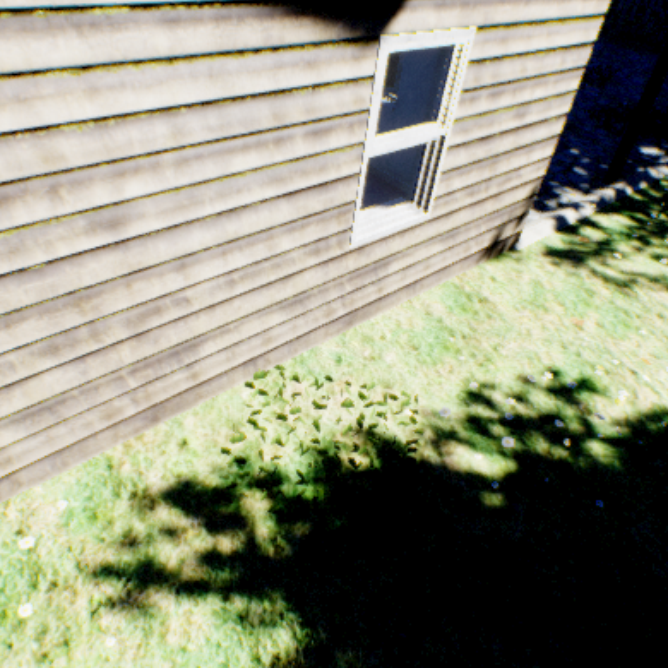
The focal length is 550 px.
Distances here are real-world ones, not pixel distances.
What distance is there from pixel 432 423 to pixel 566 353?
6.01 ft

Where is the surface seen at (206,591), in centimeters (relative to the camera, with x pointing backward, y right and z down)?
(-330, -78, 157)

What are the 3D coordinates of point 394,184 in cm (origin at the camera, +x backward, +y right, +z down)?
(-790, 87, -214)

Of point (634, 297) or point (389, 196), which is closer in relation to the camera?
point (634, 297)

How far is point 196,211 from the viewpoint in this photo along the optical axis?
133 inches

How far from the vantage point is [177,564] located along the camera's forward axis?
340 cm

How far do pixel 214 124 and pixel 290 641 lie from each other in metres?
3.01

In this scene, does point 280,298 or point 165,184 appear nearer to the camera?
point 165,184

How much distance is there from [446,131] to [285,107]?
5.86 feet

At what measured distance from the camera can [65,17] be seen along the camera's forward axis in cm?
239

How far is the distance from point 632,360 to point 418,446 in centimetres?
266

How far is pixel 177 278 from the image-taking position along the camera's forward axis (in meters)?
3.57

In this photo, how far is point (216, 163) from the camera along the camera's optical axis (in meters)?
3.30

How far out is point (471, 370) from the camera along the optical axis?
511 cm

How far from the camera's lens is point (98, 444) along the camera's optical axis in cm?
390

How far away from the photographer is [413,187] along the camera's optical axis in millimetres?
7679

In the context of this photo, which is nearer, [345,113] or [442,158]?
[345,113]

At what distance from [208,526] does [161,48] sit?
2.83 meters

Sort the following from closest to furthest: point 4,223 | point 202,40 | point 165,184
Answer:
point 4,223
point 202,40
point 165,184

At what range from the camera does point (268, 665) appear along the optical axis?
9.91 ft

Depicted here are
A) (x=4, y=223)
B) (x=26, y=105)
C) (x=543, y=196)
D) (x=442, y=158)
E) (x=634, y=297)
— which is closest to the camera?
(x=26, y=105)

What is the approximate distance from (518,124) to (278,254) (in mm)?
2946

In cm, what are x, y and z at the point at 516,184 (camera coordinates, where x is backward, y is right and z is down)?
(-607, 200, -164)
